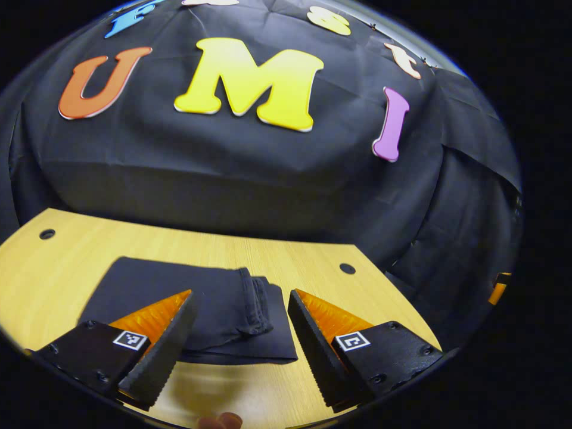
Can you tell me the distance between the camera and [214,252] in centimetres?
41.3

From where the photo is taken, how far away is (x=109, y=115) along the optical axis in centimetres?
26.0

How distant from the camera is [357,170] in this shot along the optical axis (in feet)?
1.837

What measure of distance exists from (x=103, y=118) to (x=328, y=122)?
612mm

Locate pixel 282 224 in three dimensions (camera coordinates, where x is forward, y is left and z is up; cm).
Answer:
(56.2, 0.9, -3.3)

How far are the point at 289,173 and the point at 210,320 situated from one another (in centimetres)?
41.5

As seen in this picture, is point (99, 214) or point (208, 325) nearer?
point (208, 325)

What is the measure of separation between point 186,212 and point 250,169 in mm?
208

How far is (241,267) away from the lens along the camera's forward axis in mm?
363

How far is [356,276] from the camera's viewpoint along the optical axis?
499mm

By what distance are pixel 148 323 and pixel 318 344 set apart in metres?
0.096

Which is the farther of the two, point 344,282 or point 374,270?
point 374,270

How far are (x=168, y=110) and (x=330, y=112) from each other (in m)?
0.420

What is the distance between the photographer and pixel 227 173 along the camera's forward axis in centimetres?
43.5

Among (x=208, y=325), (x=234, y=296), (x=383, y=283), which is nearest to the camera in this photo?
(x=208, y=325)

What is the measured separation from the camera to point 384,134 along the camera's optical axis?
0.515 meters

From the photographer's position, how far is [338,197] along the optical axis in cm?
58.6

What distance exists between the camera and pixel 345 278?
0.476 meters

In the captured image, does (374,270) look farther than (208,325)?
Yes

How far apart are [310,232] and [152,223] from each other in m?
0.478

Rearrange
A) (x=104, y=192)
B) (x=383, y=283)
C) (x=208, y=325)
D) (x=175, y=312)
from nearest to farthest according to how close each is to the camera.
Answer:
(x=175, y=312), (x=208, y=325), (x=104, y=192), (x=383, y=283)

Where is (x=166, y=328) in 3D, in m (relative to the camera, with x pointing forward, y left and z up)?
(0.073, 0.062, -0.073)

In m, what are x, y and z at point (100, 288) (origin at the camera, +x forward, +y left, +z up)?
(0.172, 0.286, -0.137)
